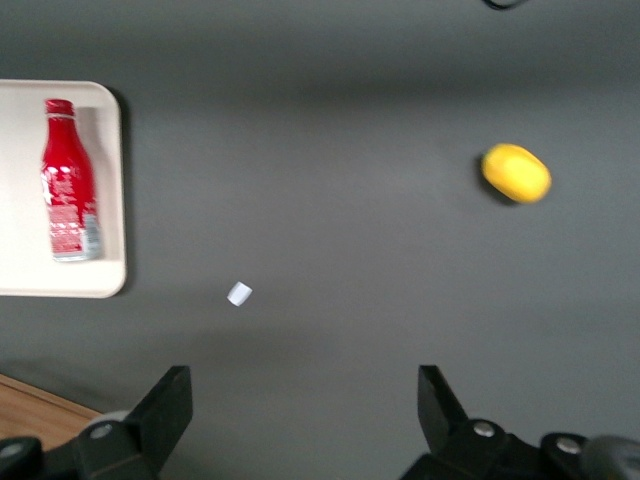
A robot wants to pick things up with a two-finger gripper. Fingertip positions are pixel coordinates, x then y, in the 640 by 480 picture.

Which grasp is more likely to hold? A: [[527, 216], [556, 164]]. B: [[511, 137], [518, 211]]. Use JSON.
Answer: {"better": "B", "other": "slips"}

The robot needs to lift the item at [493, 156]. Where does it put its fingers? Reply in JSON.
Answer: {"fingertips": [[492, 198], [530, 149]]}

